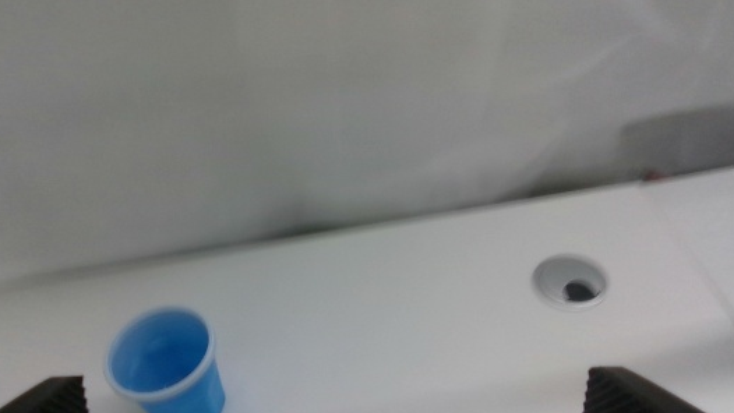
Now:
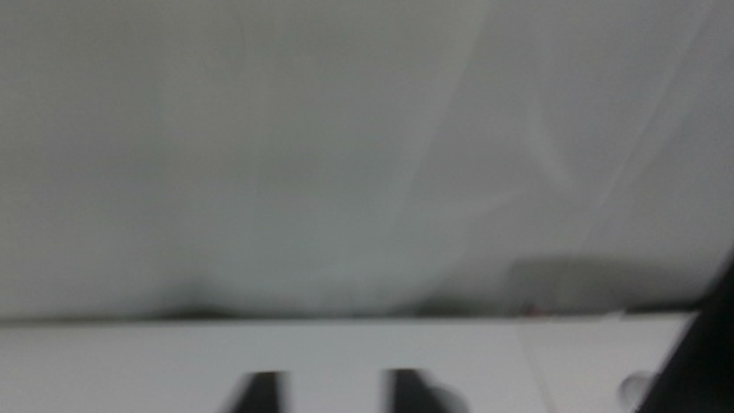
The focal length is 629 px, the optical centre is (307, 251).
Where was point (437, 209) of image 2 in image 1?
[534, 74]
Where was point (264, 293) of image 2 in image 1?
[365, 200]
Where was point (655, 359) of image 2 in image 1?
out of view
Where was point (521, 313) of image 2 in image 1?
[641, 181]
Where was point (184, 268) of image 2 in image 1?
[283, 184]
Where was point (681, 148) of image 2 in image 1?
out of view
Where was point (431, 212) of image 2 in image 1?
[528, 78]
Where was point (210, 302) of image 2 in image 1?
[312, 217]
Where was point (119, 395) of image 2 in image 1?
[243, 313]
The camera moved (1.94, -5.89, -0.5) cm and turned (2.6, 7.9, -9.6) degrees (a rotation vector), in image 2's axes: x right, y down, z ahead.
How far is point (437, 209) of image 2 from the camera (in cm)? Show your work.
Same point in image 1: (534, 74)
Lens distortion: small
Without the rotation = (534, 74) rotated by (-2.6, -7.9, 9.6) degrees = (461, 142)
Disparity in y = 142 - 209 = -67 px
Pixels from centre = 142 - 251 = -109 px
Depth = (focal length * move down - pixels from centre * move ahead) / disparity = (629 * (-5.89) - (-109) * (-0.5)) / (-67) = (-3704.81 - 54.5) / (-67) = -3759.31 / (-67) = 56.1 cm
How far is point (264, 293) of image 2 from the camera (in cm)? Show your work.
Same point in image 1: (365, 200)
Lens distortion: small
Without the rotation = (365, 200) rotated by (-2.6, -7.9, 9.6) degrees = (284, 232)
Disparity in y = 232 - 293 = -61 px
Pixels from centre = 232 - 251 = -19 px
Depth = (focal length * move down - pixels from centre * move ahead) / disparity = (629 * (-5.89) - (-19) * (-0.5)) / (-61) = (-3704.81 - 9.5) / (-61) = -3714.31 / (-61) = 60.9 cm
